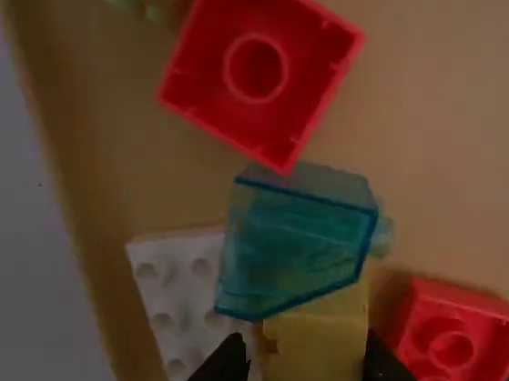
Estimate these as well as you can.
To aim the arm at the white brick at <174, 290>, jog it 40 millimeters to the left and 4 millimeters up.
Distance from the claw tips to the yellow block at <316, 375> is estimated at 14 millimeters.
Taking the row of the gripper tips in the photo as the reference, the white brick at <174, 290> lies above it.
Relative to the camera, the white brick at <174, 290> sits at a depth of 111 millimeters.
